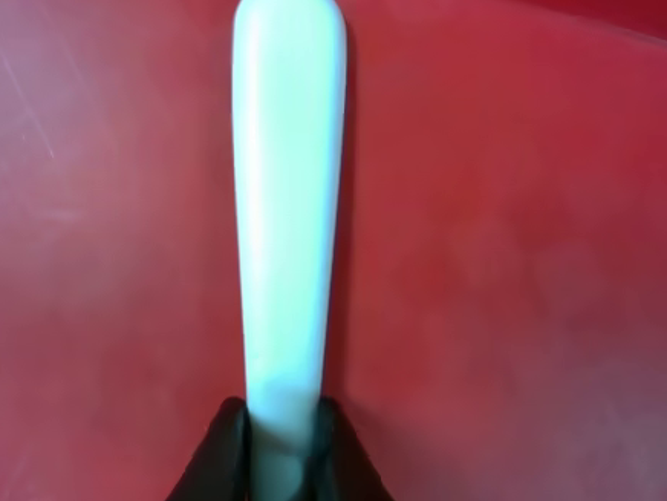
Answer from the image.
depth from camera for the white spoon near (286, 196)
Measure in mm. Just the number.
88

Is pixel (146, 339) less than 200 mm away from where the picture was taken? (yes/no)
Yes

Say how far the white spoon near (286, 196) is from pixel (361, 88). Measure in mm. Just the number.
29

